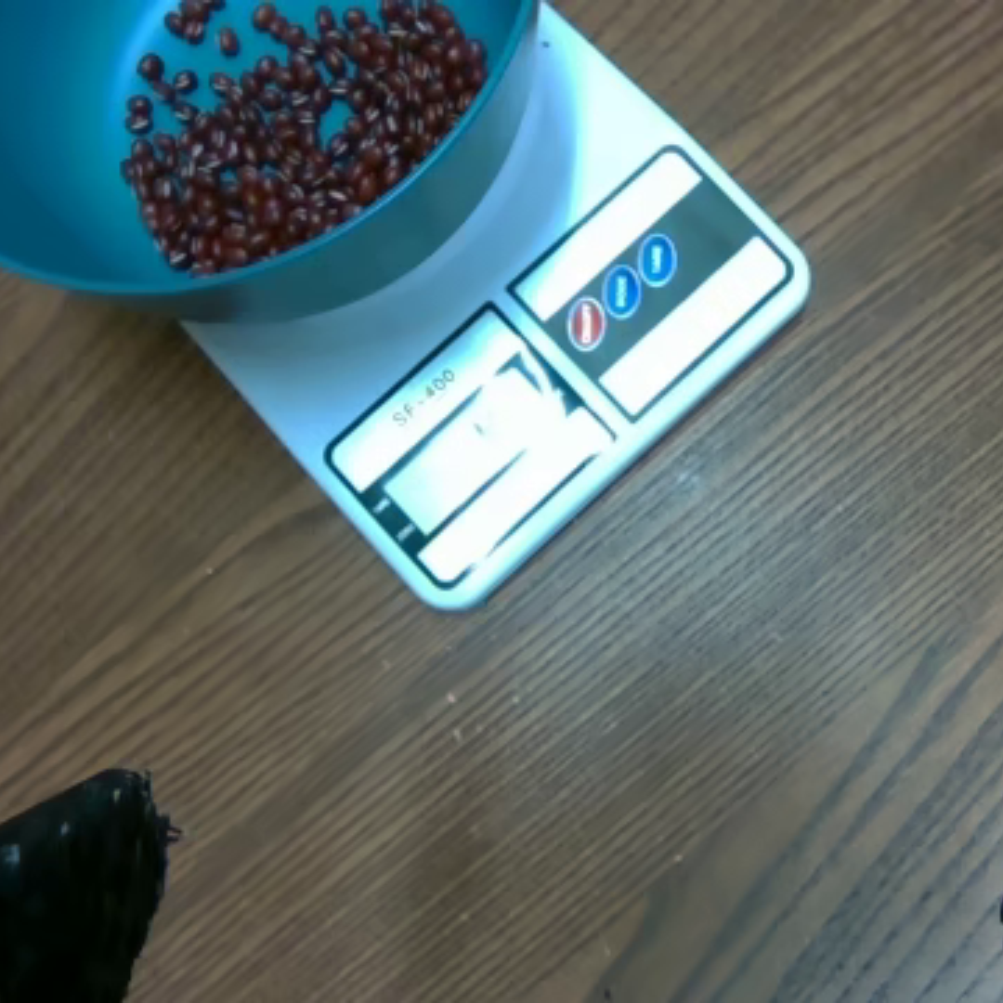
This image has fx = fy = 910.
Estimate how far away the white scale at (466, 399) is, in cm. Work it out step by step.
Actual size ≈ 15.1 cm
Edge pixels: (315, 481), (694, 143)
Size in pixels = √((694 - 315)² + (481 - 143)²) = 508 px
Distance from the camera = focal length · actual size / size in pixels = 910 · 15.1 / 508 = 27.0 cm
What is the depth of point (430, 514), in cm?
26.3
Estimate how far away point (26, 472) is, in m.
0.294
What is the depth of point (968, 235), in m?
0.282
